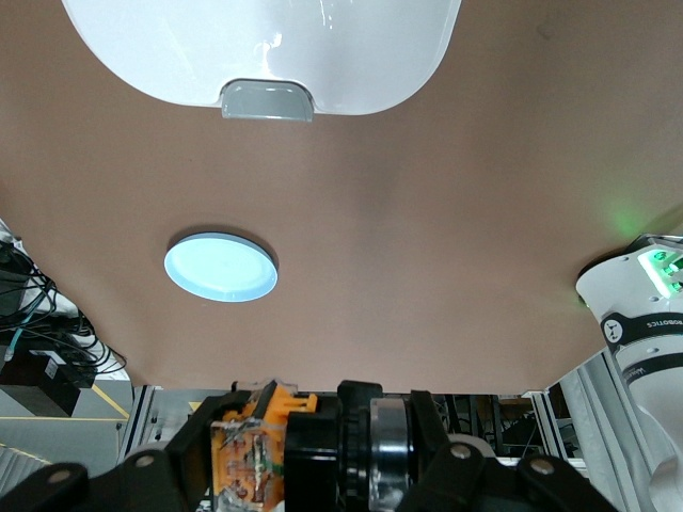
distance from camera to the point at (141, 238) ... 65.1 centimeters.
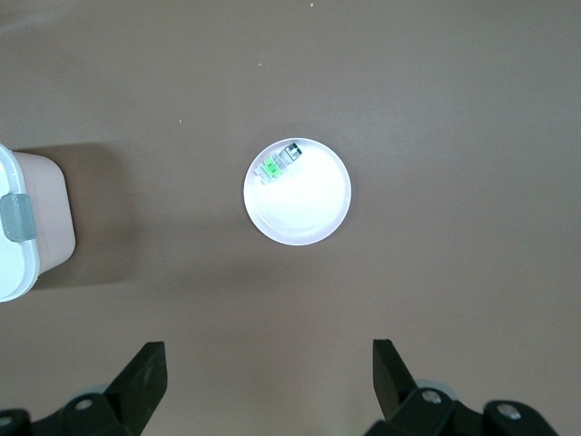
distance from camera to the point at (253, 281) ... 64.6 centimeters.
